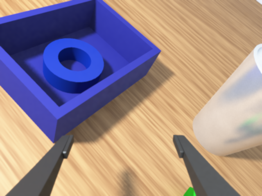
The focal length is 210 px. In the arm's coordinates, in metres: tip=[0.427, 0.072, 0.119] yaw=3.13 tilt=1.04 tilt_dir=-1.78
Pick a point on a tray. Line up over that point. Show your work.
Tray: at (78, 24)
Spot straight below the gripper: (96, 172)
Gap right in the image: about -0.039 m
Gap up in the image: about 0.169 m
Image right, in the arm's axes = (cos(yaw), sin(yaw)) = (cos(3.13), sin(3.13)) = (-1.000, 0.012)
Image up, in the arm's axes = (-sin(yaw), cos(yaw)) = (-0.012, -1.000)
Move = gap right * image right + gap up * image up = -0.039 * (-1.000, 0.012) + 0.169 * (-0.012, -1.000) = (0.037, -0.169) m
Target = tip + move = (0.427, 0.072) + (0.037, -0.169) = (0.464, -0.097) m
Distance to move = sqrt(0.037^2 + (-0.169)^2) = 0.173 m
Lined up before the move (within 0.02 m)? 0.173 >= 0.02, so no
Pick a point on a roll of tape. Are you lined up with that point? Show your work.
Roll of tape: at (68, 77)
Spot straight below the gripper: (96, 172)
Gap right in the image: about -0.038 m
Gap up in the image: about 0.078 m
Image right, in the arm's axes = (cos(yaw), sin(yaw)) = (cos(3.13), sin(3.13)) = (-1.000, 0.012)
Image up, in the arm's axes = (-sin(yaw), cos(yaw)) = (-0.012, -1.000)
Move = gap right * image right + gap up * image up = -0.038 * (-1.000, 0.012) + 0.078 * (-0.012, -1.000) = (0.037, -0.078) m
Target = tip + move = (0.427, 0.072) + (0.037, -0.078) = (0.464, -0.006) m
Distance to move = sqrt(0.037^2 + (-0.078)^2) = 0.086 m
Lined up (within 0.02 m)? 0.086 >= 0.02, so no
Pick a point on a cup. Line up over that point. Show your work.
Cup: at (234, 111)
Spot straight below the gripper: (96, 172)
Gap right in the image: about 0.102 m
Gap up in the image: about 0.044 m
Image right, in the arm's axes = (cos(yaw), sin(yaw)) = (cos(3.13), sin(3.13)) = (-1.000, 0.012)
Image up, in the arm's axes = (-sin(yaw), cos(yaw)) = (-0.012, -1.000)
Move = gap right * image right + gap up * image up = 0.102 * (-1.000, 0.012) + 0.044 * (-0.012, -1.000) = (-0.103, -0.043) m
Target = tip + move = (0.427, 0.072) + (-0.103, -0.043) = (0.324, 0.029) m
Distance to move = sqrt((-0.103)^2 + (-0.043)^2) = 0.112 m
Lined up before the move (within 0.02 m)? 0.112 >= 0.02, so no
